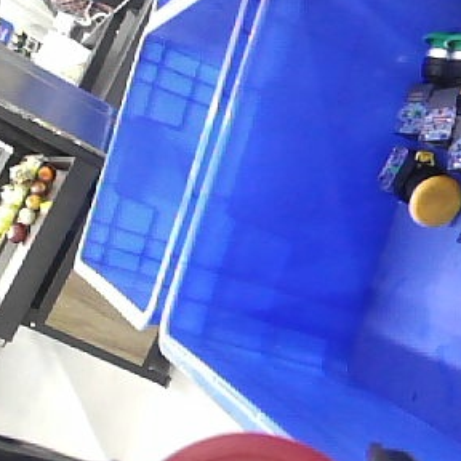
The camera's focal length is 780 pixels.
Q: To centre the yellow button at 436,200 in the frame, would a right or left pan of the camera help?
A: right
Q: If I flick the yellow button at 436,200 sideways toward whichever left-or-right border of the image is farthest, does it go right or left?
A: left
